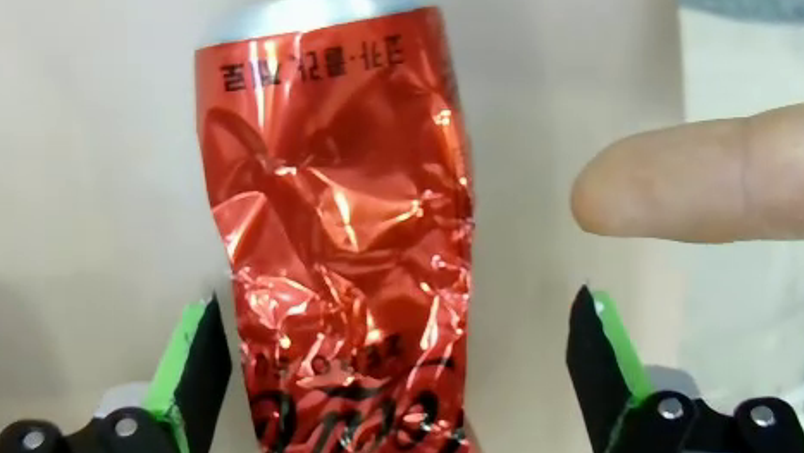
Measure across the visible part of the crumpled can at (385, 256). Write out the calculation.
Real size: about 4.5 cm
Opposite edges: (233, 277), (470, 245)
Size in pixels = sqrt((470 - 233)^2 + (277 - 245)^2) = 239 px
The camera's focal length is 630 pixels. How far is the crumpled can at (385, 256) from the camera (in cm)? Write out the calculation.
Distance = focal length * real size / size in pixels = 630 * 4.5 / 239 = 11.9 cm
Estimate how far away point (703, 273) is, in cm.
123.1
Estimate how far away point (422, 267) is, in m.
0.112
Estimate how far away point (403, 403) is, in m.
0.115
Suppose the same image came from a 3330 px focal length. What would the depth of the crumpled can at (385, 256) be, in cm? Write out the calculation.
Distance = focal length * real size / size in pixels = 3330 * 4.5 / 239 = 62.7 cm
